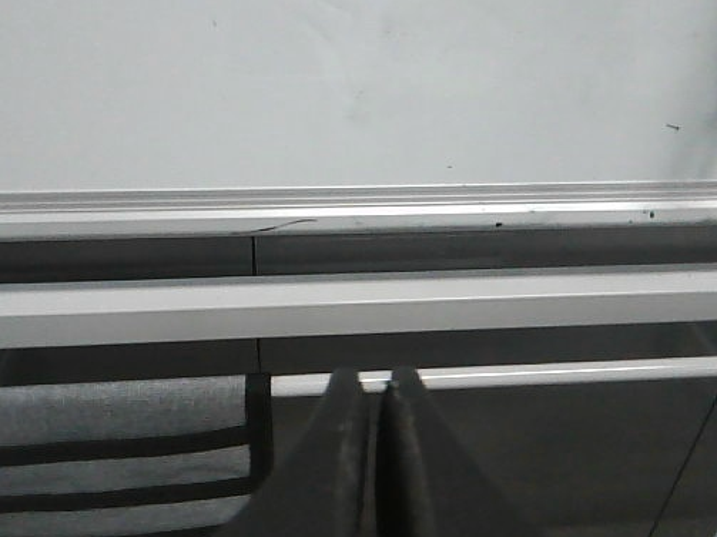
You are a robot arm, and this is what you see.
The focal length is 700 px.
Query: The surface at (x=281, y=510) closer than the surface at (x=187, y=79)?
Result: yes
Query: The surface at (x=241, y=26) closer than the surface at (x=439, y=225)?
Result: yes
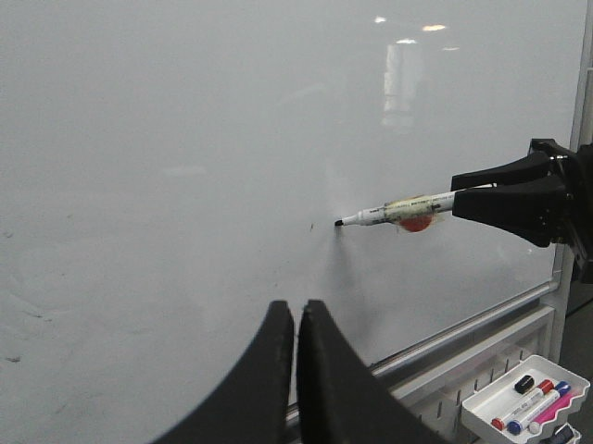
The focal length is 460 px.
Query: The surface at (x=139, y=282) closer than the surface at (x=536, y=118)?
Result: yes
